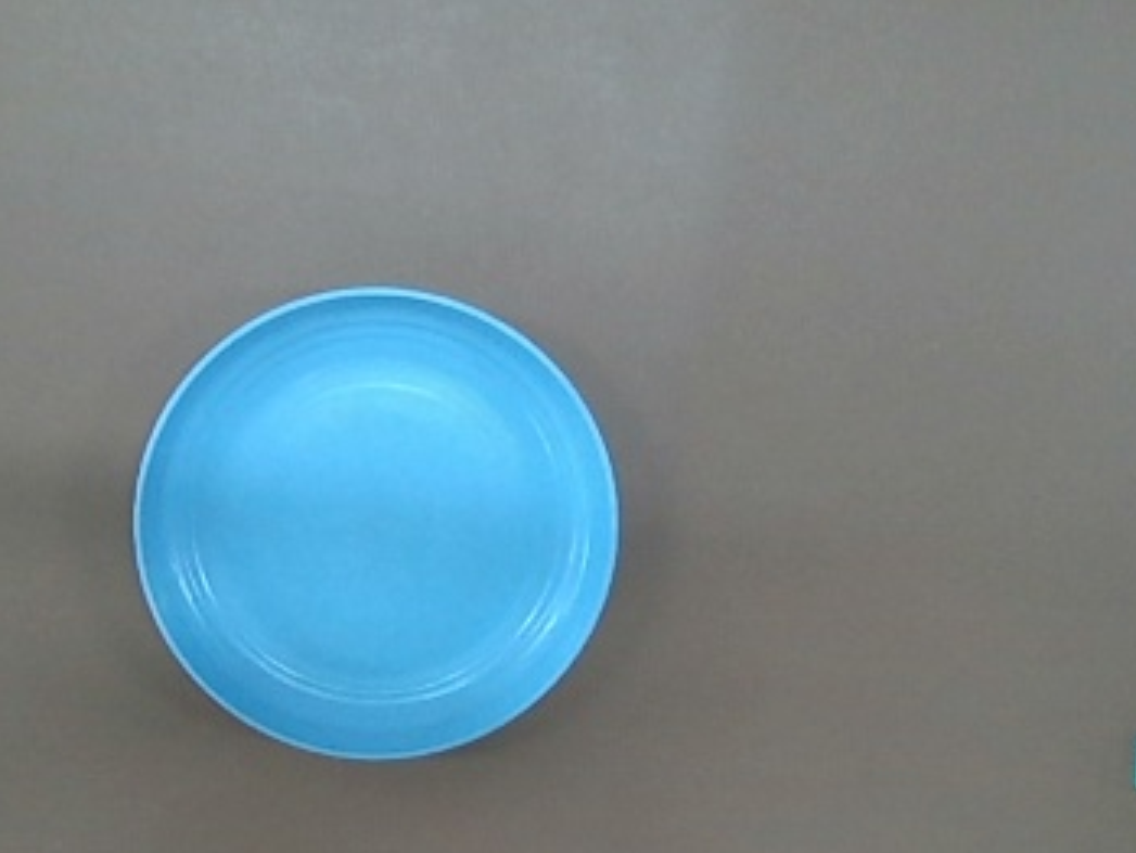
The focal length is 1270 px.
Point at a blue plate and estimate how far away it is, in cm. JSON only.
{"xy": [372, 525], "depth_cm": 53.5}
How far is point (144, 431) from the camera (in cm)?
52.9
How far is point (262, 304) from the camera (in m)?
0.520
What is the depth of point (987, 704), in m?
0.570
